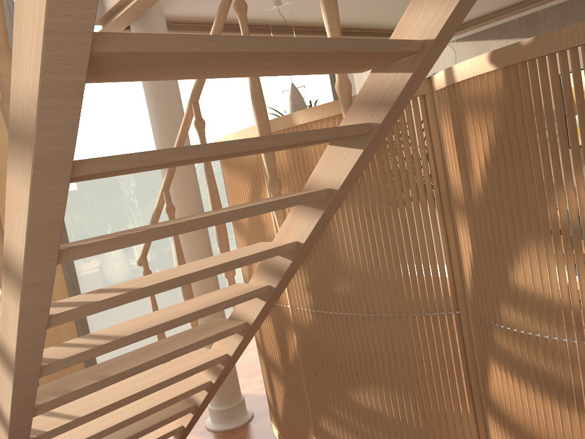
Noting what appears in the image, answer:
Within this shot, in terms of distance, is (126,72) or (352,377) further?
(352,377)

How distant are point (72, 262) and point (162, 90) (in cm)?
202

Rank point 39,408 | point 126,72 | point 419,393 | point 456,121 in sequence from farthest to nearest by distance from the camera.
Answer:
point 419,393 → point 39,408 → point 456,121 → point 126,72

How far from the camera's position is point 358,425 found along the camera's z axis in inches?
82.0

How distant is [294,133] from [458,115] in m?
0.55

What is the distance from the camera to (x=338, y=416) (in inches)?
84.8

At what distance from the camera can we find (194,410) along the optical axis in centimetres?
275

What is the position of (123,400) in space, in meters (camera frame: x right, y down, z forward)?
(-0.67, 0.71, 2.09)

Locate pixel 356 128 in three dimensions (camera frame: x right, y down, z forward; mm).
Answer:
(177, -253, 1486)

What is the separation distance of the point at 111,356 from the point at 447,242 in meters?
3.59

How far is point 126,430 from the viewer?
2601 mm

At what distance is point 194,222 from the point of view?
138 cm

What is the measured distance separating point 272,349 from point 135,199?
269 cm

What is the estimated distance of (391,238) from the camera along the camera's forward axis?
1844mm

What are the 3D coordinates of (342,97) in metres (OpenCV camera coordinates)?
(0.15, -0.37, 1.60)

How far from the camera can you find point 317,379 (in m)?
2.22

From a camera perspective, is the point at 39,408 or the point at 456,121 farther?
the point at 39,408

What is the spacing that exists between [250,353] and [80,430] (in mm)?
2238

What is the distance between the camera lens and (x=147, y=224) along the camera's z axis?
15.7 ft

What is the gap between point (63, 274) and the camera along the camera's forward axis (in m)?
4.28

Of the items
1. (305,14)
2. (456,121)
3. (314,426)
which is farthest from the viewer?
(305,14)

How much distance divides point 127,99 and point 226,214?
12.0 ft

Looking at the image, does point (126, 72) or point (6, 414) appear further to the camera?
point (6, 414)
